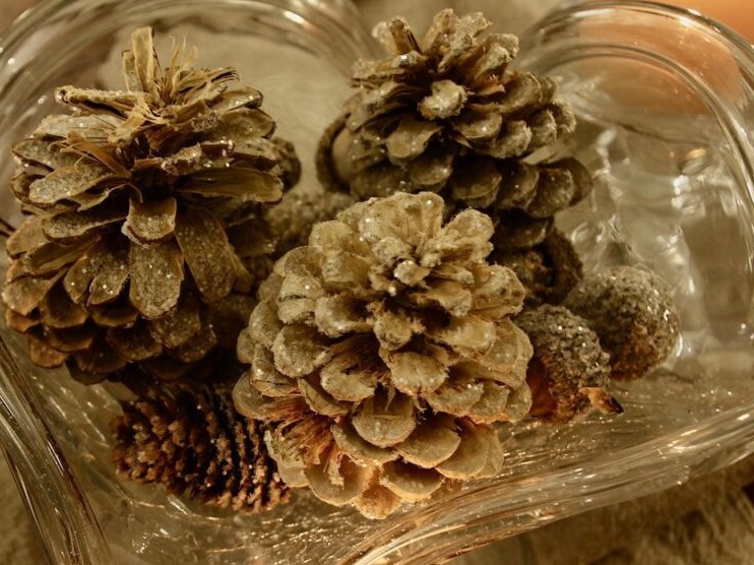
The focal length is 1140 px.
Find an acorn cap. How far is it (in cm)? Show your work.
Position in the image: (628, 317)
Edge pixels: (597, 272), (660, 363)
Size in the image = √((660 - 597)² + (363 - 272)²) = 111 px
True size ≈ 2.6 cm
Distance = focal length × true size / size in the image = 1140 × 2.6 / 111 = 26.7 cm
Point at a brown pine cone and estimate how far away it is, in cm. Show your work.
Position in the image: (142, 216)
Edge pixels: (71, 369), (214, 69)
Size in the image = √((214 - 71)² + (369 - 69)²) = 332 px
True size ≈ 7.1 cm
Distance = focal length × true size / size in the image = 1140 × 7.1 / 332 = 24.4 cm
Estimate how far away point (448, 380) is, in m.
0.222
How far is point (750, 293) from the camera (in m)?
0.279
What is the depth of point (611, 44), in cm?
31.6
